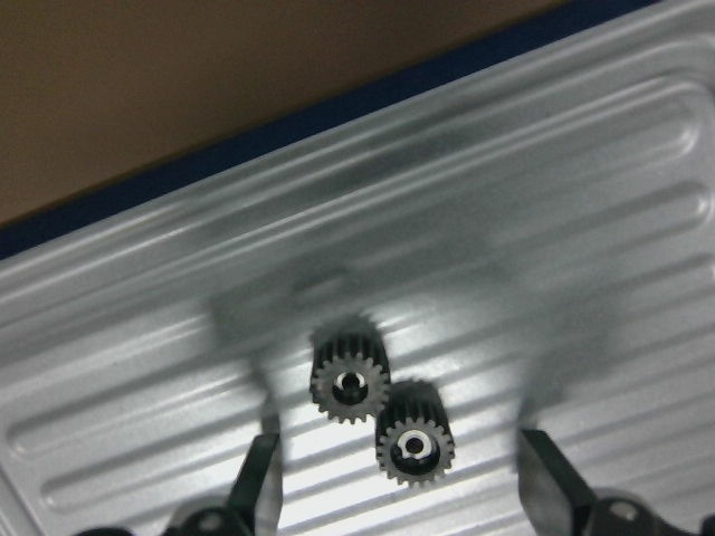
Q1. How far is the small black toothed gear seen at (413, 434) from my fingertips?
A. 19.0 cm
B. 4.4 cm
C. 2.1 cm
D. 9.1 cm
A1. C.

